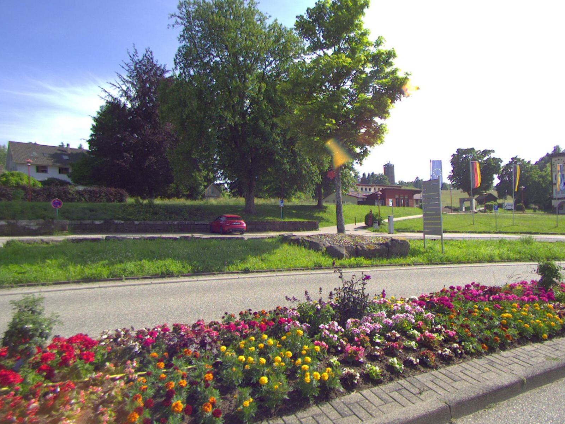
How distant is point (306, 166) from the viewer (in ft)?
121

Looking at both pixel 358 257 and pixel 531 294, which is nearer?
pixel 531 294

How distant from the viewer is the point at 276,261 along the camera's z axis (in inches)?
390

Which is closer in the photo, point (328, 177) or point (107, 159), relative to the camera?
point (328, 177)

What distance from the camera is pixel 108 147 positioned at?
172 ft

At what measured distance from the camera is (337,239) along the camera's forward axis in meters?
12.2

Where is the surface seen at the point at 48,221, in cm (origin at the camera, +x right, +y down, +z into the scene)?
(-1479, 58, 2220)

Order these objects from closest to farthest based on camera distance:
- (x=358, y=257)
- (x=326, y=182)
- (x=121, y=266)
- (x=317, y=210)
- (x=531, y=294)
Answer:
1. (x=531, y=294)
2. (x=121, y=266)
3. (x=358, y=257)
4. (x=326, y=182)
5. (x=317, y=210)

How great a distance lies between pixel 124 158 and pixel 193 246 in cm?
4501

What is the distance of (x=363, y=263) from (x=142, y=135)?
1939 inches

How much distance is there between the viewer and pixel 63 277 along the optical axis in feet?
24.6

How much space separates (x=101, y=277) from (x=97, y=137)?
194ft

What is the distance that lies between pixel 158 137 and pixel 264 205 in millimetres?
22014

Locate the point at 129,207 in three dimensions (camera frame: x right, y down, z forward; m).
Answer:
(-12.73, -0.35, 29.12)

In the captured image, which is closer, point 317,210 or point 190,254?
point 190,254

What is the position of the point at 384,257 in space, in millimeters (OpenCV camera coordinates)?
(3432, 1447, 11578)

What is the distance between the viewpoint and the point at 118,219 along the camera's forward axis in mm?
26710

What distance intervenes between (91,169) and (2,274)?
5593cm

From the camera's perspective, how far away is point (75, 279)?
24.6ft

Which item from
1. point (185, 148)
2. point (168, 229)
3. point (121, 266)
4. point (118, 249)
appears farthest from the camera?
point (185, 148)

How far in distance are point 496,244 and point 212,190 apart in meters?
59.7

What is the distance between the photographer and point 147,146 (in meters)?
54.9

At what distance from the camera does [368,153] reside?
13.9 meters
